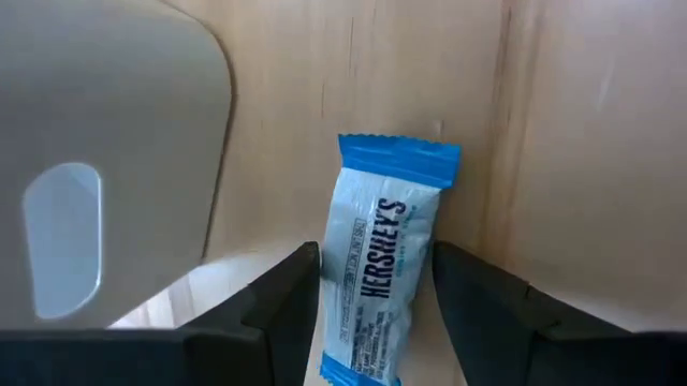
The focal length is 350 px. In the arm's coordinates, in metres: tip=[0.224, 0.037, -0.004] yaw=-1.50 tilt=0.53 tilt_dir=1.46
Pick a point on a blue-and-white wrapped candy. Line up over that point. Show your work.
Blue-and-white wrapped candy: pixel (378, 267)
Spot straight below the gripper: (378, 256)
Offset right in the picture ≈ 0.004 m
Offset up in the picture ≈ 0.001 m
Picture right, in the arm's axes = (cos(yaw), sin(yaw)) = (cos(-1.50), sin(-1.50)) = (0.071, -0.997)
Picture up, in the arm's axes = (-sin(yaw), cos(yaw)) = (0.997, 0.071)
Move = offset right × picture right + offset up × picture up = 0.004 × (0.071, -0.997) + 0.001 × (0.997, 0.071) = (0.001, -0.004) m
New position = tip + move = (0.224, 0.037) + (0.001, -0.004) = (0.225, 0.033) m
Distance to move = √(0.001² + (-0.004)²) = 0.004 m
Lined up already (within 0.02 m)? 0.004 < 0.02, so yes
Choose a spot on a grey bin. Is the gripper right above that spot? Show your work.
Grey bin: pixel (107, 150)
Spot straight below the gripper: (378, 256)
Offset right in the picture ≈ -0.066 m
Offset up in the picture ≈ 0.034 m
Picture right, in the arm's axes = (cos(yaw), sin(yaw)) = (cos(-1.50), sin(-1.50)) = (0.071, -0.997)
Picture up, in the arm's axes = (-sin(yaw), cos(yaw)) = (0.997, 0.071)
Move = offset right × picture right + offset up × picture up = -0.066 × (0.071, -0.997) + 0.034 × (0.997, 0.071) = (0.029, 0.068) m
New position = tip + move = (0.224, 0.037) + (0.029, 0.068) = (0.253, 0.105) m
Distance to move = √(0.029² + 0.068²) = 0.074 m
Lined up (within 0.02 m)? 0.074 ≥ 0.02, so no
